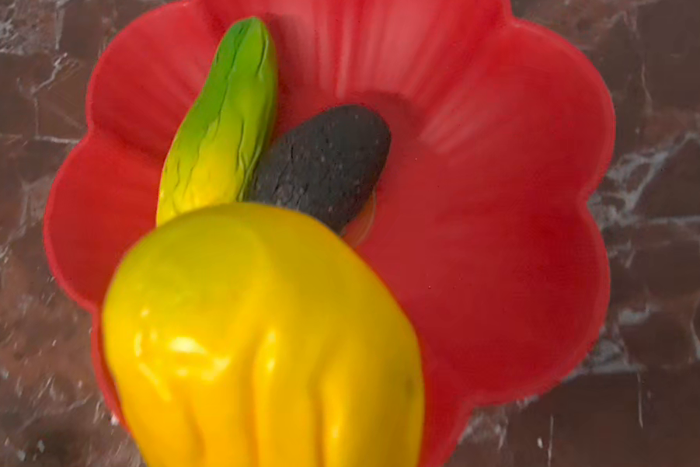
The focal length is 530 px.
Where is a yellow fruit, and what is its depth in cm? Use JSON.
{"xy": [263, 373], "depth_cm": 7.1}
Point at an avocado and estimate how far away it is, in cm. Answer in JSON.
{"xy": [322, 171], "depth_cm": 23.8}
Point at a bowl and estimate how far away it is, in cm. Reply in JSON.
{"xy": [524, 128], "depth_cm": 24.4}
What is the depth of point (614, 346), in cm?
23.6
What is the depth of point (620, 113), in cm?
26.9
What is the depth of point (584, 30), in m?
0.288
